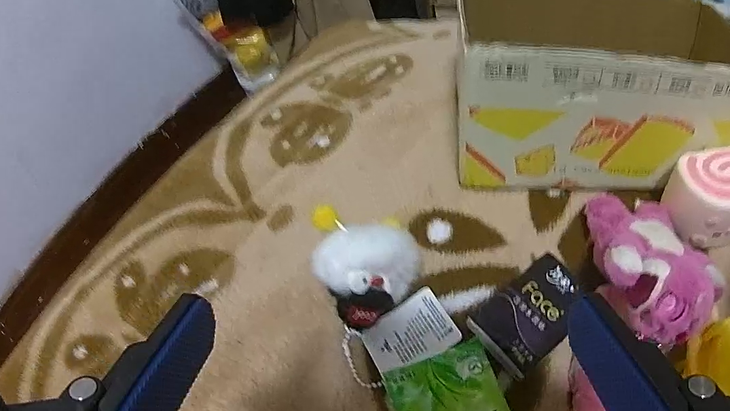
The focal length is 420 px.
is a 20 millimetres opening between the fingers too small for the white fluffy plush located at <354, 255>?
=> yes
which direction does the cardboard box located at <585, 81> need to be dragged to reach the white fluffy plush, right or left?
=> left
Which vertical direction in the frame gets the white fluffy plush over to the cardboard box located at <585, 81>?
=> up
